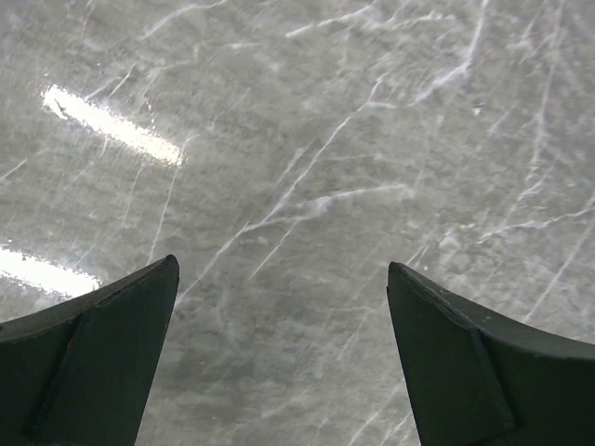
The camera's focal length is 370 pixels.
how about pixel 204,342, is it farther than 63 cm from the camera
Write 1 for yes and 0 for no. 0
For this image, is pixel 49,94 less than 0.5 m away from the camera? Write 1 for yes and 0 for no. 1
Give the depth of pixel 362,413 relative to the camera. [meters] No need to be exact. 0.32 m.
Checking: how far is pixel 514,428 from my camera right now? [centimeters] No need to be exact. 7 cm.
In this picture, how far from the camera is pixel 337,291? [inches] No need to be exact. 12 in.
